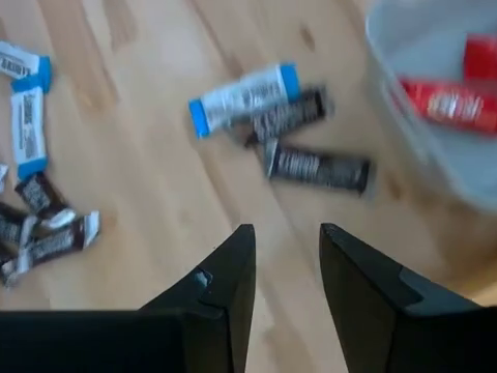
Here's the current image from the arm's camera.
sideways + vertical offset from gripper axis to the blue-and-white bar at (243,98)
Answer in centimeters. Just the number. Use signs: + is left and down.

[2.7, -2.5]

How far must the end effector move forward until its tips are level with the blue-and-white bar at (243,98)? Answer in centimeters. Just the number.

18.5

